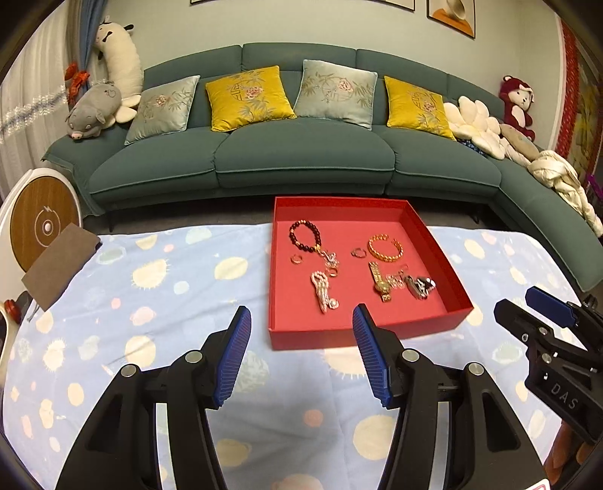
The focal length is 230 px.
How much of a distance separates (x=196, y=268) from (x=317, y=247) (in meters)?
0.185

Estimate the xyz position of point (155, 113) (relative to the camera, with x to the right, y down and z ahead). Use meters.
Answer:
(-0.782, -0.742, 0.893)

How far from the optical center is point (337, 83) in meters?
0.964

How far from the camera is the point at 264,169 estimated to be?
802 millimetres

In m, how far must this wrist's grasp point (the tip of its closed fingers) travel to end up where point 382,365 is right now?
0.064

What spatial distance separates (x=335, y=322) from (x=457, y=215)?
1.322 m

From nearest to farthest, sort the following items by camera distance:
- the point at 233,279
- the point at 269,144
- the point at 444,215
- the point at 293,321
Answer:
1. the point at 293,321
2. the point at 233,279
3. the point at 269,144
4. the point at 444,215

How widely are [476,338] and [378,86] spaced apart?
139.5 centimetres

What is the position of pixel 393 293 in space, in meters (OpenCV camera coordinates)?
(0.123, 0.054, 0.300)

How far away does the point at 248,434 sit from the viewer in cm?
16.8

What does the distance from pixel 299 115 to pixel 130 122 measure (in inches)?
39.72

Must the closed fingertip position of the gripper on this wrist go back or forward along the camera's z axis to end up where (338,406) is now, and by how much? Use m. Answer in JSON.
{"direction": "forward", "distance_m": 0.063}

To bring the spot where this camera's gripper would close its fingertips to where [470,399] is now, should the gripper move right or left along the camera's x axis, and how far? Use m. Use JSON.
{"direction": "right", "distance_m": 0.052}

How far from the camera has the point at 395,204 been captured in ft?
1.287

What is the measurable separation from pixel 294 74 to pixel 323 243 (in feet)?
4.072

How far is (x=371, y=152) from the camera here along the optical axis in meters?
0.823

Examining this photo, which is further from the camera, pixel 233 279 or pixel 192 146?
pixel 192 146

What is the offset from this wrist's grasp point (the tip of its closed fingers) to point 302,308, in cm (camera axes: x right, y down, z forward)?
(0.0, 3.2, 14.9)

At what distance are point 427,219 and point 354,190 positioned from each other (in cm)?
50.3

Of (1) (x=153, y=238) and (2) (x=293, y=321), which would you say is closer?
(2) (x=293, y=321)

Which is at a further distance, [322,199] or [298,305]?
[322,199]

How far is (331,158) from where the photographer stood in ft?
2.647

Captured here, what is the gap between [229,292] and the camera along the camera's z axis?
0.962 ft

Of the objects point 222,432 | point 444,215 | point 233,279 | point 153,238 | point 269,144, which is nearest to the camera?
point 222,432

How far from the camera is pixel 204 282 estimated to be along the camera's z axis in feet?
0.996

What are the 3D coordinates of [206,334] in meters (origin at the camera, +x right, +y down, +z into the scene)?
(-0.113, 0.095, 0.247)

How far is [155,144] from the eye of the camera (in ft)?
2.735
